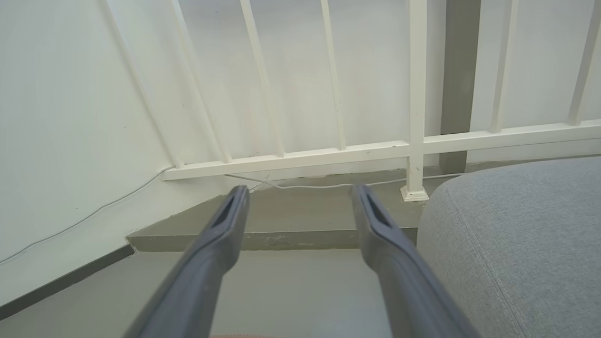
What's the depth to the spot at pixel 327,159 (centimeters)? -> 78.0cm
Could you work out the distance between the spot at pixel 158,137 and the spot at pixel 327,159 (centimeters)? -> 59.1cm
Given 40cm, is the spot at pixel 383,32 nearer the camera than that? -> no
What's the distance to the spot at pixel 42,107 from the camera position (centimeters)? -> 69.2cm
